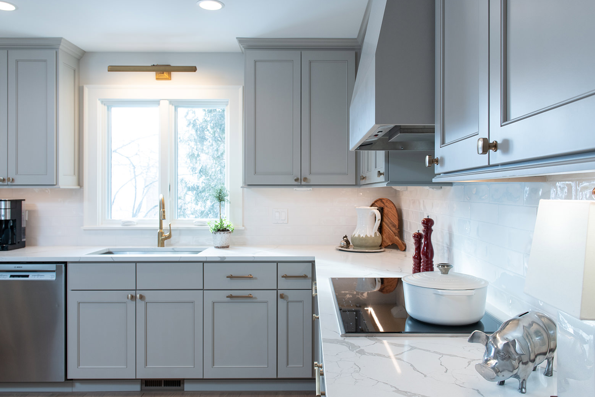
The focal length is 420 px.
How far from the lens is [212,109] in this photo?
3.34 meters

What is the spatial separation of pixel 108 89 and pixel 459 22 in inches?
113

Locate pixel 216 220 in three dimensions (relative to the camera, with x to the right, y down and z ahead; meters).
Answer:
(-0.63, 0.17, 3.23)

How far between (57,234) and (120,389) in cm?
131

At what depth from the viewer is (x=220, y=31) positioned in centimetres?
285

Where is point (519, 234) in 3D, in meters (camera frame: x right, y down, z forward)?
(0.73, 0.12, 1.36)

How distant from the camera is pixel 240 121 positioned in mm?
3260

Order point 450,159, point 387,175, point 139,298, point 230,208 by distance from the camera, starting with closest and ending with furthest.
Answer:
point 450,159
point 387,175
point 139,298
point 230,208

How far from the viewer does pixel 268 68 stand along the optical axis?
2.97m

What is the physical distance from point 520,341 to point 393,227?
7.10 feet

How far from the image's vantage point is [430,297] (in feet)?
4.12

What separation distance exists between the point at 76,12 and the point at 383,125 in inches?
86.6

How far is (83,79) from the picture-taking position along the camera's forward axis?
3252mm

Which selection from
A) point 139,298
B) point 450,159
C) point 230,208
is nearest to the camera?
point 450,159

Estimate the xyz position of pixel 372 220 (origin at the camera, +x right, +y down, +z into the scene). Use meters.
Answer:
(0.52, 0.15, 2.90)

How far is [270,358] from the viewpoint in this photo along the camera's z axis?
8.84 feet

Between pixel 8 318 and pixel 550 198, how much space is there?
3073mm

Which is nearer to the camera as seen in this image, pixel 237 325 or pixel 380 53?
pixel 380 53

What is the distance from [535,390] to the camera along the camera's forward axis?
0.88m

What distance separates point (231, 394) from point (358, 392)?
2098mm

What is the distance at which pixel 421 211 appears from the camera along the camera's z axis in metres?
2.58

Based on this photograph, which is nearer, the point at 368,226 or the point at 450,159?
the point at 450,159

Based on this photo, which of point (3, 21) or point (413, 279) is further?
point (3, 21)
